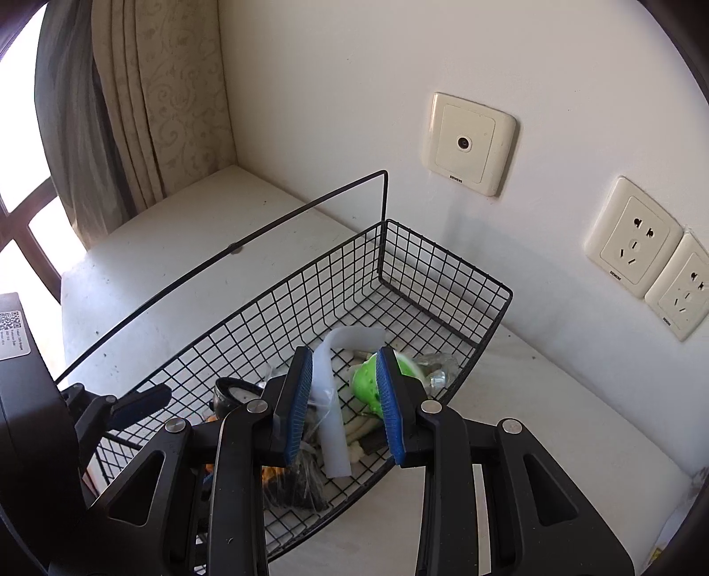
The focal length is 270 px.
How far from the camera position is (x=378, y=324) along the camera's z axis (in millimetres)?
298

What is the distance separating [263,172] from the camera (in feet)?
1.667

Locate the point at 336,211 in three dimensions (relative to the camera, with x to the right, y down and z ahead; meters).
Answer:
(-0.008, -0.119, 0.417)

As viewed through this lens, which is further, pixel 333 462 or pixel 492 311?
pixel 492 311

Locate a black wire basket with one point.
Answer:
(443, 275)

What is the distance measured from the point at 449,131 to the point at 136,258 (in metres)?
0.493

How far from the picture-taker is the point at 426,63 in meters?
0.184

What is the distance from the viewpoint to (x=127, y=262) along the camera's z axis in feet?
1.211

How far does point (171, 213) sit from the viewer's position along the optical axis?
17.77 inches

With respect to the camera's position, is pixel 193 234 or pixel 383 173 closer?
pixel 383 173

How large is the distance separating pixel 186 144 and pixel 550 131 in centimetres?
60.8

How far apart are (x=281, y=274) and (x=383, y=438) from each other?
9.17 inches

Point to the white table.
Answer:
(572, 417)

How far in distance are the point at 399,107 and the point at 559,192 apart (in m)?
0.179

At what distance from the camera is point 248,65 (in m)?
0.344

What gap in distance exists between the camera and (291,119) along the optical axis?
364mm

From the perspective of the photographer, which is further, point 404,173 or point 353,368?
point 404,173

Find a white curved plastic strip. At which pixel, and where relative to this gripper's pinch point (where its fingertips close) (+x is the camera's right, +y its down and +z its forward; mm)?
[330, 399], offset (-10, 52, 74)

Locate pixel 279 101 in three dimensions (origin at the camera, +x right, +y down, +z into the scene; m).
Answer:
(-0.100, -0.298, 0.356)

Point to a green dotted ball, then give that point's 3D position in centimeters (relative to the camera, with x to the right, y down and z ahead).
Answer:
(368, 381), at (2.0, 7.3, 20.4)

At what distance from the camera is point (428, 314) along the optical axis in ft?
0.988
